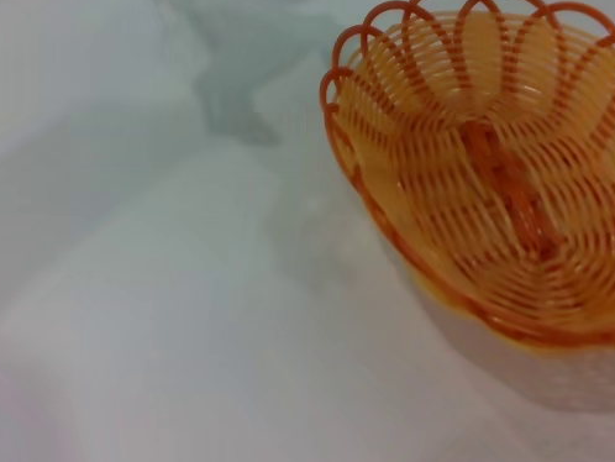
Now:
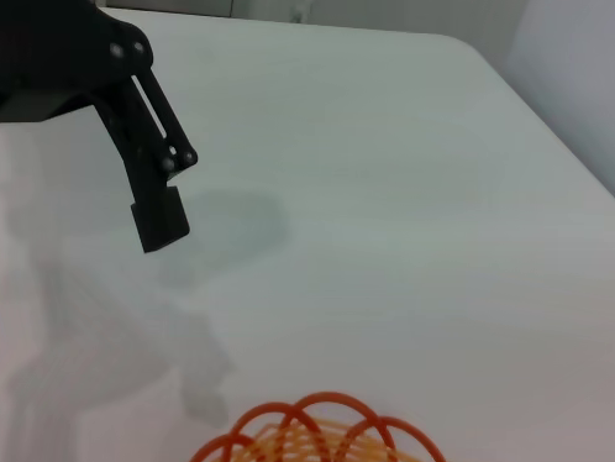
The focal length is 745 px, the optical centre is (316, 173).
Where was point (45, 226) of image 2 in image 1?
out of view
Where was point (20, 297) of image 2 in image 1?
[176, 35]
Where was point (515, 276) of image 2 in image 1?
out of view
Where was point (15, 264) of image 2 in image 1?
[163, 17]
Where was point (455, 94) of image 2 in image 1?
out of view
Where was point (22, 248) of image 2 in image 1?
[165, 6]
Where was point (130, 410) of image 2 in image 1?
[287, 81]
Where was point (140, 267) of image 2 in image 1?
out of view
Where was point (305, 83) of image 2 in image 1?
out of view
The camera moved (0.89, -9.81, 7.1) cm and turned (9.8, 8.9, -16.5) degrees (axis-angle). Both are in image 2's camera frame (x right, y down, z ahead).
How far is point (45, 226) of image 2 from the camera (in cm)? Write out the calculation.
Match in image 1: out of view, so can't triangulate
Depth by eye ≈ 40.9 cm
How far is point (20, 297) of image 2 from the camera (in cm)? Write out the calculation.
Match in image 1: (176, 35)
Lens distortion: small
Without the rotation = (176, 35) rotated by (-9.8, -8.9, 16.5) degrees = (86, 108)
Disparity in y = 108 - 297 = -189 px
Pixels from centre = 108 - 173 = -65 px
Depth = (focal length * move down - pixels from centre * move ahead) / disparity = (745 * (-9.81) - (-65) * 7.1) / (-189) = (-7308.45 - (-461.5)) / (-189) = -6846.95 / (-189) = 36.2 cm
